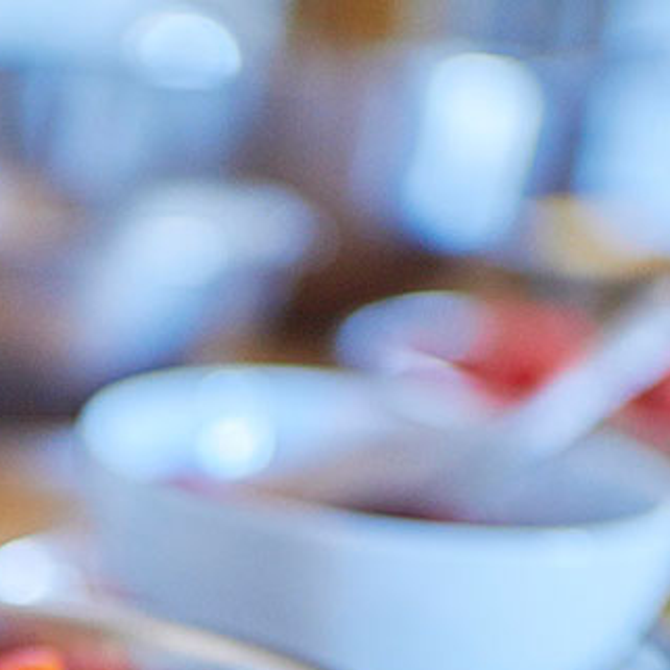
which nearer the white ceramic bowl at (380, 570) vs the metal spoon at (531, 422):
white ceramic bowl
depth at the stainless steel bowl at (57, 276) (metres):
0.87
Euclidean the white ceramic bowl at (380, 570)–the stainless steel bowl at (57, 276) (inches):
12
